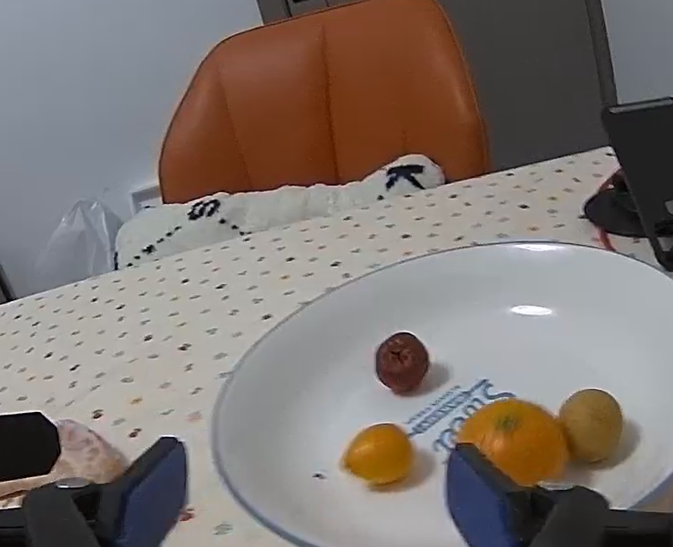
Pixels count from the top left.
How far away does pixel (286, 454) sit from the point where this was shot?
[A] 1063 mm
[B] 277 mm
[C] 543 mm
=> [B]
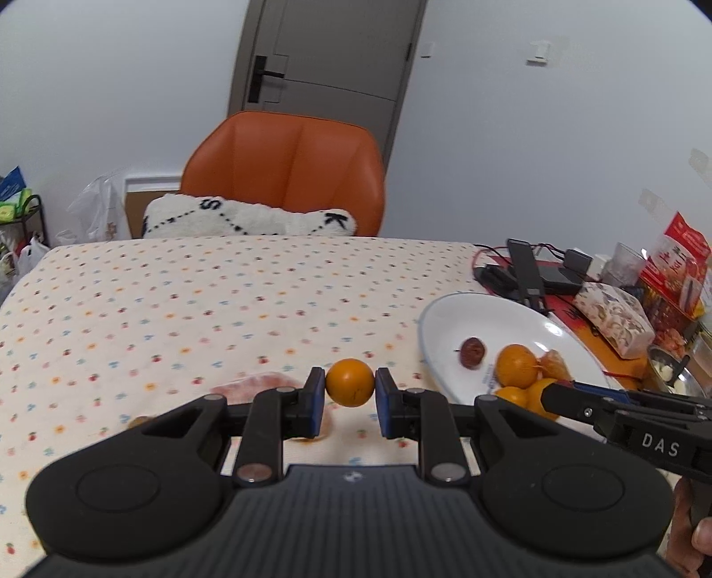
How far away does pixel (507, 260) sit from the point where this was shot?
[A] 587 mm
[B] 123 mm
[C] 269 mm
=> [A]
